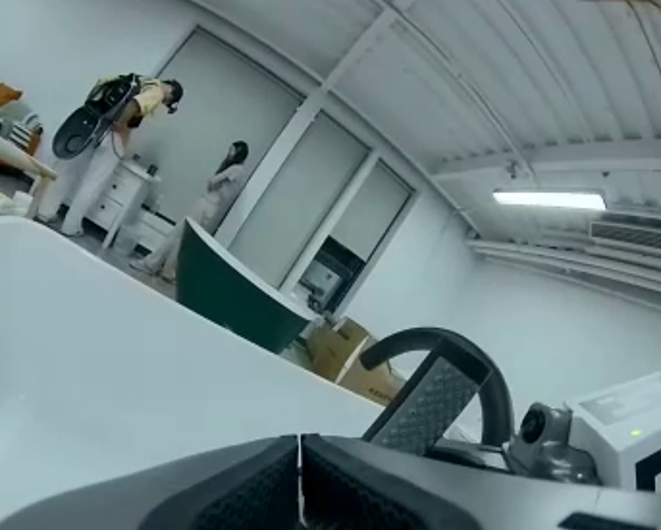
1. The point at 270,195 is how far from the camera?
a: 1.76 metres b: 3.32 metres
b
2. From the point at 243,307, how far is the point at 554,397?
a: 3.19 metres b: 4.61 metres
a
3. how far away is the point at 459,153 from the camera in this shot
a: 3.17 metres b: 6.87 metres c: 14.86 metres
a
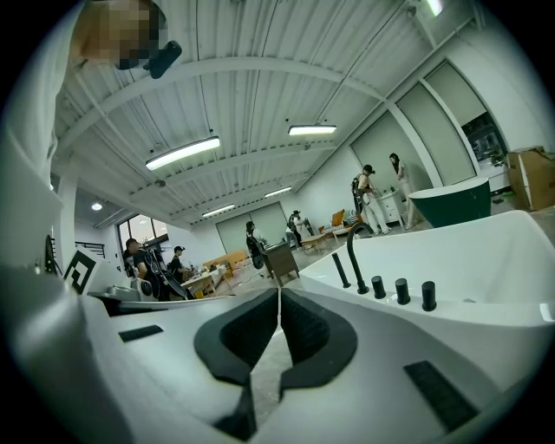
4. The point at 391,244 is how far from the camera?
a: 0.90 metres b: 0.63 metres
a
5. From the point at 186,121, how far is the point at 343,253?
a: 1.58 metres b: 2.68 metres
b
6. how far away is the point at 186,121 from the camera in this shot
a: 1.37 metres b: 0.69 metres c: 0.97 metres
a
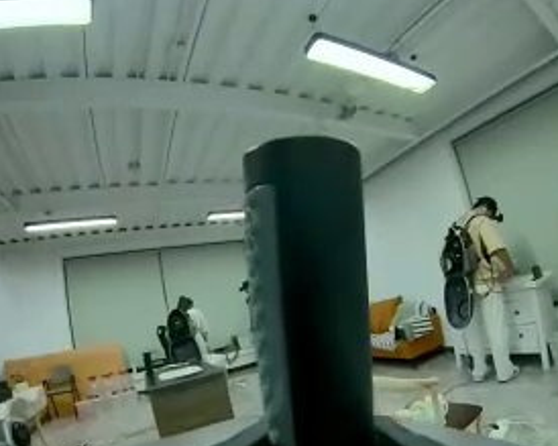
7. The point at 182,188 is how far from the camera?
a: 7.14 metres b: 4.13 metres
b
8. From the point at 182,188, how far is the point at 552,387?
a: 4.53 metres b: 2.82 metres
a
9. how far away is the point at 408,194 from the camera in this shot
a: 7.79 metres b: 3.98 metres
b
